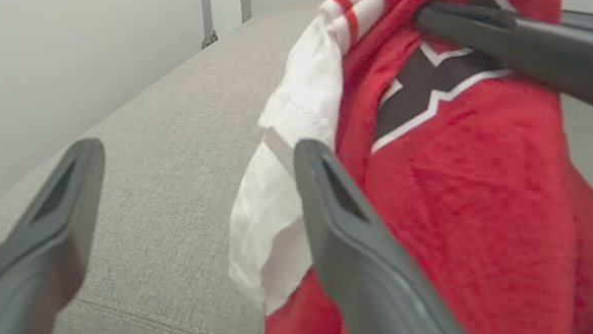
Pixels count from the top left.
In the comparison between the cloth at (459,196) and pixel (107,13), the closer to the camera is the cloth at (459,196).
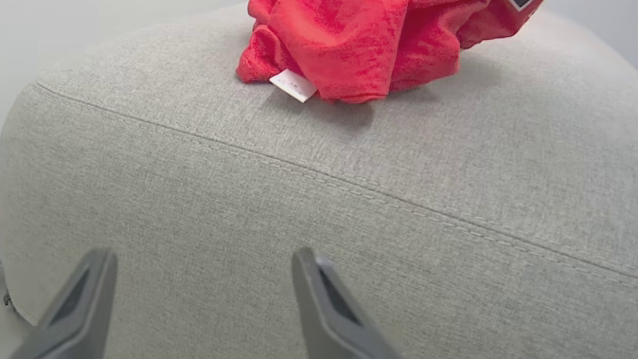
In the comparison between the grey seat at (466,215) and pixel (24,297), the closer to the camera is the grey seat at (466,215).
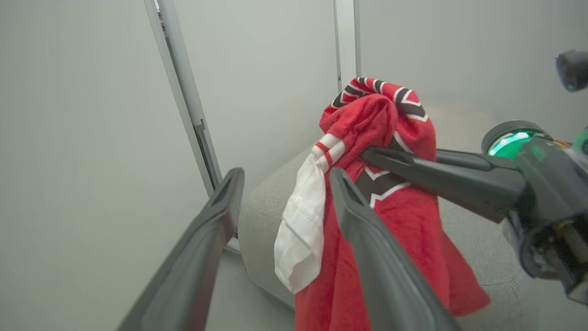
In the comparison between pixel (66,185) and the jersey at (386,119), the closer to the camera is the jersey at (386,119).
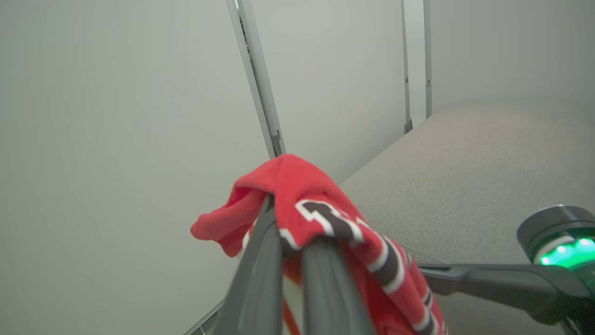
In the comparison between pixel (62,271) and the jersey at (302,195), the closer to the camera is the jersey at (302,195).
